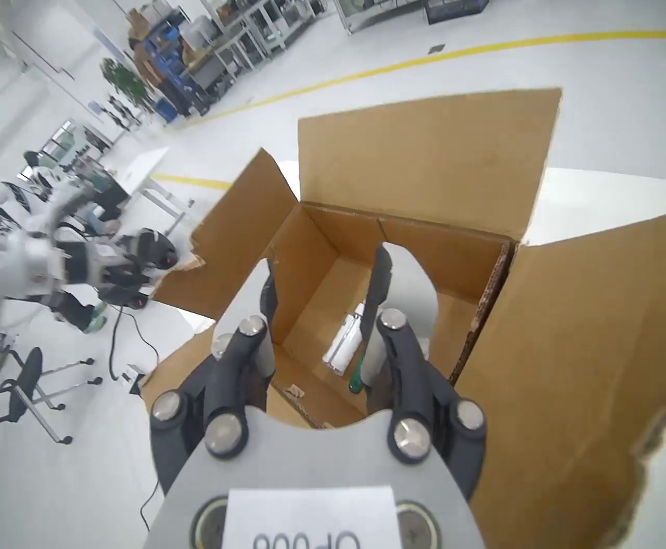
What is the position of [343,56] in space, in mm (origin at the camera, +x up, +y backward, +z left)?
(2335, -2716, -210)

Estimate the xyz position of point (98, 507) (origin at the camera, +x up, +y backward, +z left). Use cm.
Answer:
(-138.4, -120.5, 127.5)

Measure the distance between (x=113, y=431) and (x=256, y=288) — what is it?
215.4 centimetres

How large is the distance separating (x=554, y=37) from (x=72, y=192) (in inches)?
97.24

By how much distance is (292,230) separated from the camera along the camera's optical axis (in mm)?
414

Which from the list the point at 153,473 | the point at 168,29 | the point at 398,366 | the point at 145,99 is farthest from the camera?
the point at 145,99

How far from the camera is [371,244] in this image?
38.4 centimetres

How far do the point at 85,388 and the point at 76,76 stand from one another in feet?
20.400

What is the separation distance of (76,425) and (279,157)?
2.627 metres

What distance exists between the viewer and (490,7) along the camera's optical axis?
1855 mm

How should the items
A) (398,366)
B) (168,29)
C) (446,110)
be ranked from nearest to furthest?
1. (398,366)
2. (446,110)
3. (168,29)

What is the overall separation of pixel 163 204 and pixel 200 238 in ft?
8.367

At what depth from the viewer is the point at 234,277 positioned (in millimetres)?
362

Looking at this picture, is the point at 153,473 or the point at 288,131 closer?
the point at 153,473

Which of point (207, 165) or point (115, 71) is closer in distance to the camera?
point (207, 165)

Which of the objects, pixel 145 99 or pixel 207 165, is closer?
pixel 207 165

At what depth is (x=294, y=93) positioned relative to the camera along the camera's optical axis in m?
2.854

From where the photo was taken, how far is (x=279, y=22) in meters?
3.877

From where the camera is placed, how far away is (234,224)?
0.336 meters

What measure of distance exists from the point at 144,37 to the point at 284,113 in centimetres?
371.3

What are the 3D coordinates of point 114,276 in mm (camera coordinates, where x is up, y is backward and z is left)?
(-18, -319, 279)

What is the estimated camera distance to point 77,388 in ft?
6.105

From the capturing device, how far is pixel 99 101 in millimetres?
4826
